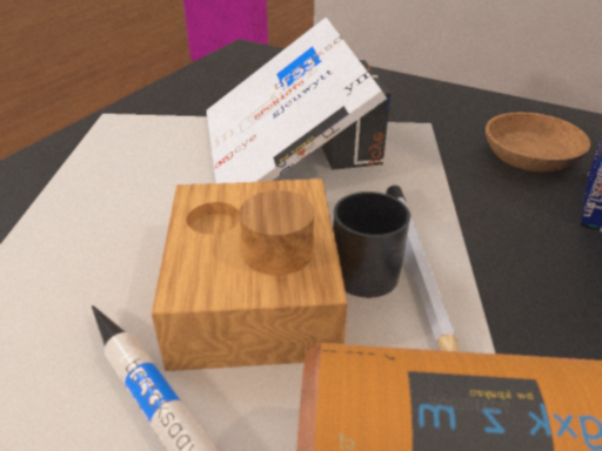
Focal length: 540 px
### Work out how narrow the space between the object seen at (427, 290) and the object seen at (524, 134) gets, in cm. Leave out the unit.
9

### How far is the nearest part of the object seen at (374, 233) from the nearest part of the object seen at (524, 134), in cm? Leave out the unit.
13

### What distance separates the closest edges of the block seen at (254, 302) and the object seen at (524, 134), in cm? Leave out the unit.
15

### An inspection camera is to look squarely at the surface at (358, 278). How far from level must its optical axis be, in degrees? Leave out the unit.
2

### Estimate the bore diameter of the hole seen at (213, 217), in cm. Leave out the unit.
3

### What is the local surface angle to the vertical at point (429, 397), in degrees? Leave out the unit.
86

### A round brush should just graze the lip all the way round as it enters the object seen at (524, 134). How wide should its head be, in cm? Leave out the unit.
7

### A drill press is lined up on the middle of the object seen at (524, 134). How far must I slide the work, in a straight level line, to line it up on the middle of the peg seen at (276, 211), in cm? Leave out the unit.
24

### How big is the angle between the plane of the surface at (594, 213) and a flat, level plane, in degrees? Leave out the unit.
90

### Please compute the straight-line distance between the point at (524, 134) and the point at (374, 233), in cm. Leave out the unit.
19

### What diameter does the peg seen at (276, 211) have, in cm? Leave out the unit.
3

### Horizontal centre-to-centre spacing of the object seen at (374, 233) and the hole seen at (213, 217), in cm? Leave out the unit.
8

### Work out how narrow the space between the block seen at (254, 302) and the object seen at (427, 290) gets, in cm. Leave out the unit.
4

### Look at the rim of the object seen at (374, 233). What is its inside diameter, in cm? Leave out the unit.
3

